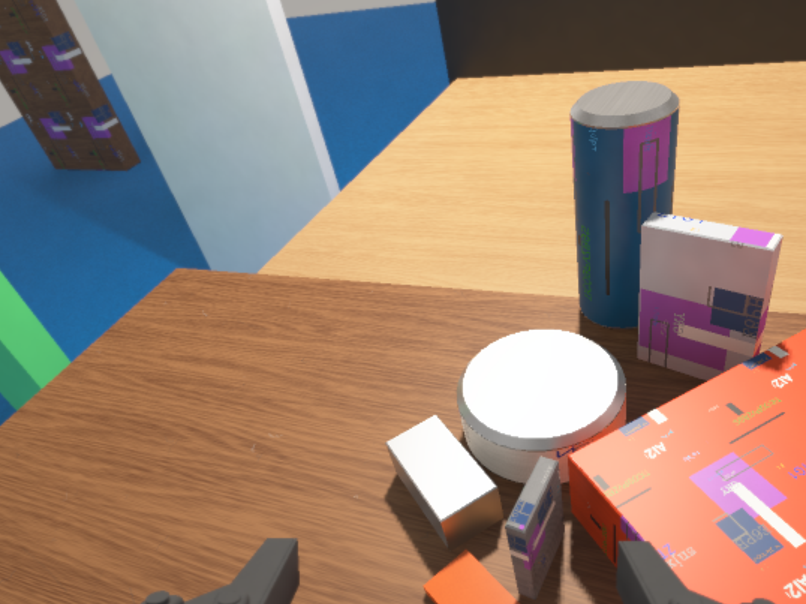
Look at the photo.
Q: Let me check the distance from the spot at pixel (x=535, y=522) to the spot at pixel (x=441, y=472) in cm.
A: 6.3cm.
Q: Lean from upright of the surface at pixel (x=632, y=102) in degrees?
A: 90°.
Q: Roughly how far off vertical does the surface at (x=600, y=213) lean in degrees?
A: 0°.
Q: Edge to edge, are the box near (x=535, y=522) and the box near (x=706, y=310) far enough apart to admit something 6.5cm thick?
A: Yes.
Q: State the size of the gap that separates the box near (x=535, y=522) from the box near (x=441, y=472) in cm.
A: 2.1cm.
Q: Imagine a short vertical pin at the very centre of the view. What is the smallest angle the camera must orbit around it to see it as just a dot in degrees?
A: 55°.
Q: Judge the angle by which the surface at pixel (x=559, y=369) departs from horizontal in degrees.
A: 0°.
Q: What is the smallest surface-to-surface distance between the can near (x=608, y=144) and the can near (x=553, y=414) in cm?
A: 4.1cm.
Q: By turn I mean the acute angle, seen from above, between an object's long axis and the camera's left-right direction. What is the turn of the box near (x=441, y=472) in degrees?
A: 63°.
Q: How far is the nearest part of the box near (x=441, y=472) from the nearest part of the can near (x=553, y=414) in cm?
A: 0.7cm.
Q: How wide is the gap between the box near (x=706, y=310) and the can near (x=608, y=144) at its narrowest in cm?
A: 1.3cm.
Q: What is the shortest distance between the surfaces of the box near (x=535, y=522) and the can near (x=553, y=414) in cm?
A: 2.0cm.
